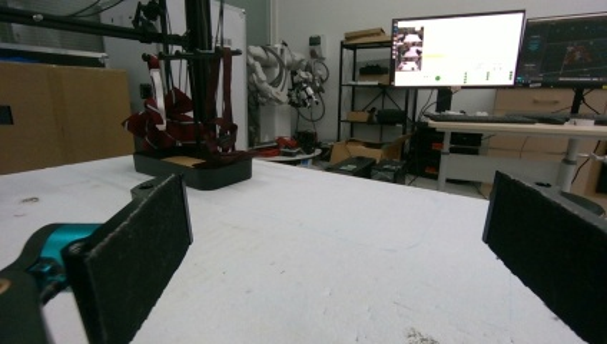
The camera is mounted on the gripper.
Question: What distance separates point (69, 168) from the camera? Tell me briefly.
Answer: Close to 0.54 m.

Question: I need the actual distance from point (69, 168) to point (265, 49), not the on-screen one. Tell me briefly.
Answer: Roughly 2.74 m in a straight line.

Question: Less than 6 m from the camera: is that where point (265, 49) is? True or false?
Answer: true

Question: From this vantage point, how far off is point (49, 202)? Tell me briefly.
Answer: I'd say 0.38 m.

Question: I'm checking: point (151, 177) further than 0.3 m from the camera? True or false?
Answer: true

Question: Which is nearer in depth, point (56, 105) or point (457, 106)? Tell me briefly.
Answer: Point (56, 105) is closer.

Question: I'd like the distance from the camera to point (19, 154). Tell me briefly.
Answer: Somewhere near 1.55 m.

